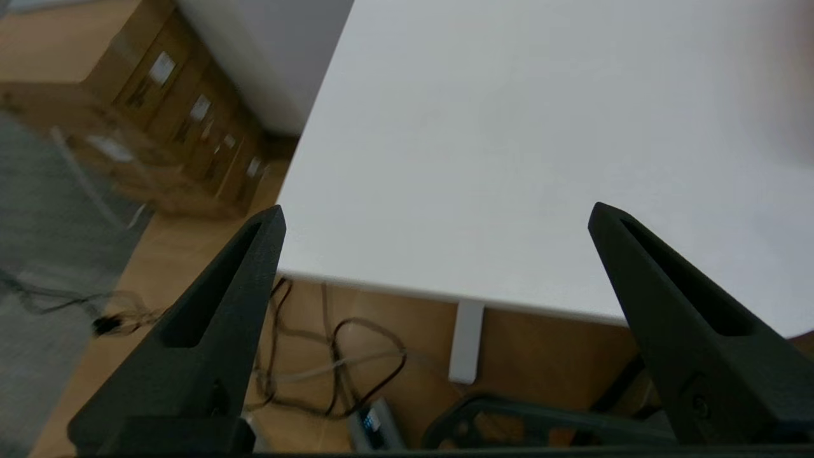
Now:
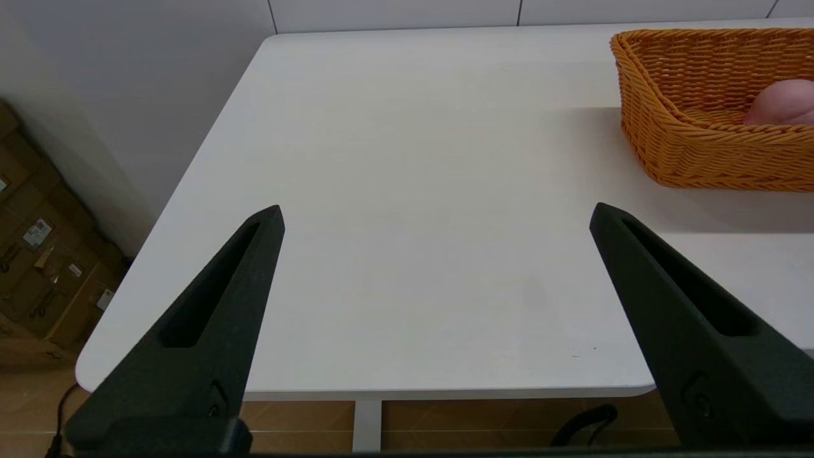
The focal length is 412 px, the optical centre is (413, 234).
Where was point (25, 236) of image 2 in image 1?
[192, 112]
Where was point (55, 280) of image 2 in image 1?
[216, 149]
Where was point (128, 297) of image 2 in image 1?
[290, 196]
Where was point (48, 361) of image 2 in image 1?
[218, 215]
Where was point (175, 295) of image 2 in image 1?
[325, 198]
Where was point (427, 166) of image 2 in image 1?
[564, 74]
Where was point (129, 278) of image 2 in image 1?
[289, 179]
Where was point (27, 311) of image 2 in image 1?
[201, 174]
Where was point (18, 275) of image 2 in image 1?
[192, 145]
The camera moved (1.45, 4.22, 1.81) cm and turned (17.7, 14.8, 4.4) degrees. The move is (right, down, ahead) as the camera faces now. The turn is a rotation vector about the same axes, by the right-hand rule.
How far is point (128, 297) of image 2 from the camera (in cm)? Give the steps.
Same point in image 1: (290, 196)
Lens distortion: small
Without the rotation = (290, 196) rotated by (-17.7, -14.8, -4.4) degrees = (158, 345)
Disparity in y = 345 - 297 = 48 px
Pixels from centre = 345 - 234 = 111 px
Depth = (focal length · move down - pixels from centre · move ahead) / disparity = (412 · 4.22 - 111 · 1.81) / 48 = (1738.64 - 200.91) / 48 = 1537.73 / 48 = 32.0 cm
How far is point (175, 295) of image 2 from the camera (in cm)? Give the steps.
Same point in image 1: (325, 198)
Lens distortion: small
Without the rotation = (325, 198) rotated by (-17.7, -14.8, -4.4) degrees = (202, 343)
Disparity in y = 343 - 295 = 48 px
Pixels from centre = 343 - 234 = 109 px
Depth = (focal length · move down - pixels from centre · move ahead) / disparity = (412 · 4.22 - 109 · 1.81) / 48 = (1738.64 - 197.29) / 48 = 1541.35 / 48 = 32.1 cm
